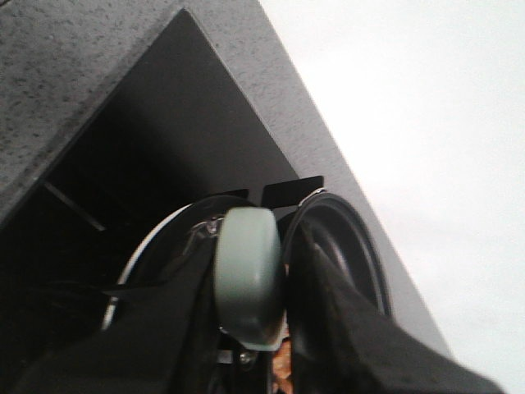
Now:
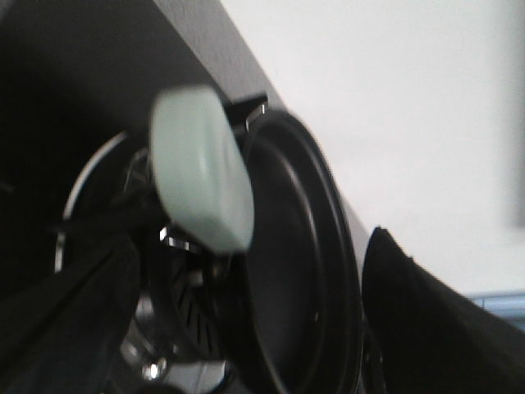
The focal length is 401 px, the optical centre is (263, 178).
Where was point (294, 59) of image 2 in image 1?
[368, 135]
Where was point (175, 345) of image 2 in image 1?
out of view
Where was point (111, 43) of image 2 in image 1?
[190, 121]
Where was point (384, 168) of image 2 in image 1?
[461, 252]
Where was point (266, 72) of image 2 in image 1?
[339, 144]
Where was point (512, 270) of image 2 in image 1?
out of view
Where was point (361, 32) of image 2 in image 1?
[438, 115]
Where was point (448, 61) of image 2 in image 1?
out of view
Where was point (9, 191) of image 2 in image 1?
[80, 250]
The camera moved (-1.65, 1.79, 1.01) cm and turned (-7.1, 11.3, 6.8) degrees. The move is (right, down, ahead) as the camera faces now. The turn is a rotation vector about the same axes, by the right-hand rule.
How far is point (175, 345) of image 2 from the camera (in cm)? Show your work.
In image 1: out of view, so can't triangulate
Depth ≈ 19.9 cm
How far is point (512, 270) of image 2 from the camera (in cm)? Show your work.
In image 1: out of view, so can't triangulate
Depth ≈ 93.0 cm
